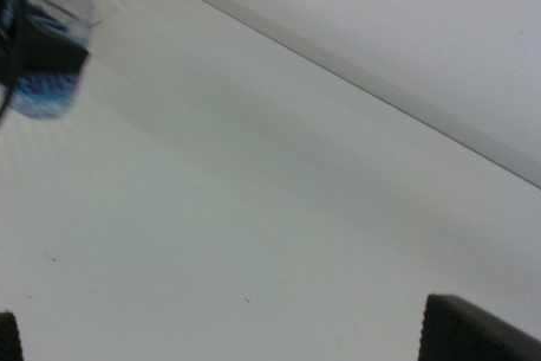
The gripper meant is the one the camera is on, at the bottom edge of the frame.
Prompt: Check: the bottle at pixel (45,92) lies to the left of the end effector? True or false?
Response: True

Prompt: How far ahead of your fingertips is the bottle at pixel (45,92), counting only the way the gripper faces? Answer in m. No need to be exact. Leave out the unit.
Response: 0.32

